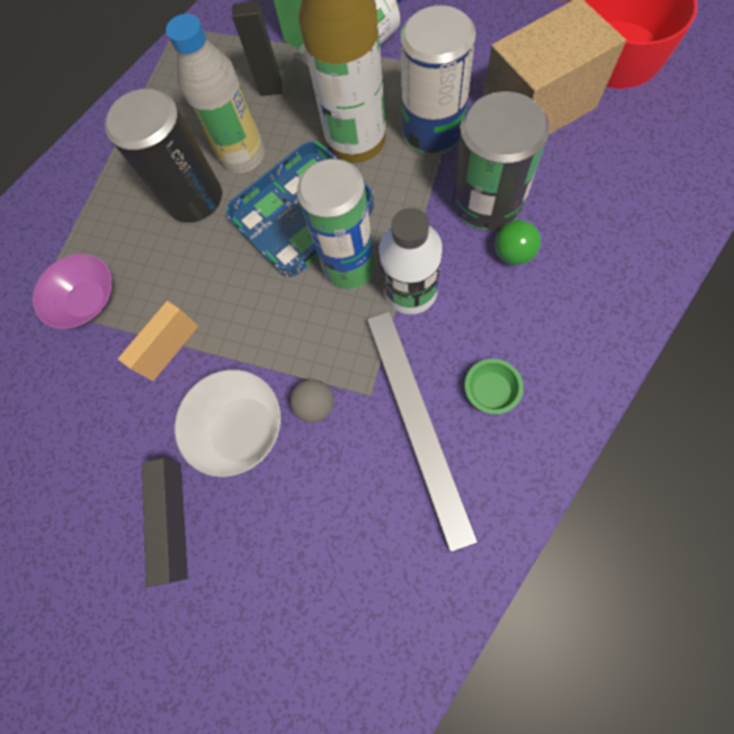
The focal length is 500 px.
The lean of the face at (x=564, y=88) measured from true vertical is 0°.
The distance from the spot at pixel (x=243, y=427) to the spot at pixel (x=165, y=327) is 4.7 inches.
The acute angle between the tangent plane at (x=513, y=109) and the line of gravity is 90°.
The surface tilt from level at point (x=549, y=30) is 0°.
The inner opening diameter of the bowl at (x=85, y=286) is 3.2 inches.
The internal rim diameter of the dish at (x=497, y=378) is 1.7 inches.
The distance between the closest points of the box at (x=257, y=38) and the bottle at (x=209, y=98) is 2.1 inches.
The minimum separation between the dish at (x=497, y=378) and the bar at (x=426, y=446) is 1.5 inches.
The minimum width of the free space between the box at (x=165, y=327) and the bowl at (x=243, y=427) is 2.4 inches.
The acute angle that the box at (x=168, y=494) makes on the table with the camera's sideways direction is 80°.
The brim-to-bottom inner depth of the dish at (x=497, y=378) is 0.5 inches.
